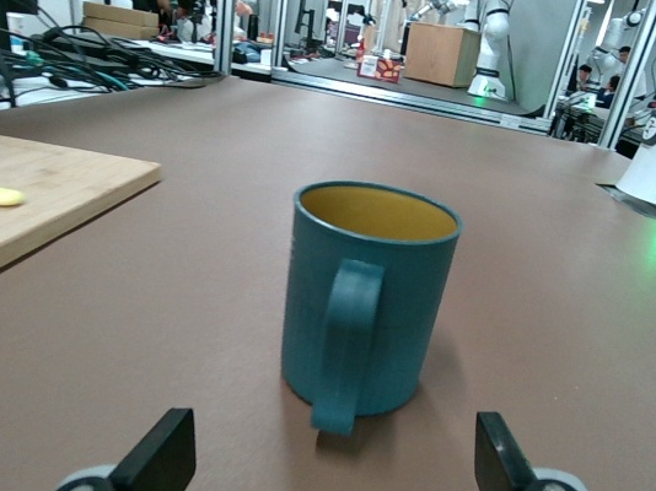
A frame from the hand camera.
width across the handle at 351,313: 1.7 cm
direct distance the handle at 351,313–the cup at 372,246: 3.1 cm
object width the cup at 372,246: 7.2 cm
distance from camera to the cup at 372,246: 19.4 cm
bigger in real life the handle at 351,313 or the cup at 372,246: the cup
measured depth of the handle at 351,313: 17.8 cm
